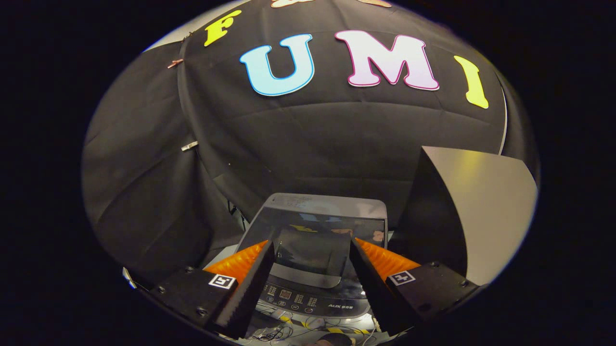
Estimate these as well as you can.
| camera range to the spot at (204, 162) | 0.802 meters |
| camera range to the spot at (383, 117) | 0.487 meters |
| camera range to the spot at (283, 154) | 0.703 meters |
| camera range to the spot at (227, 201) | 1.059 meters |
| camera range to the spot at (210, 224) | 0.983 meters |
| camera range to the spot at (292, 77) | 0.464 meters |
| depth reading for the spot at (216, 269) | 0.079 meters |
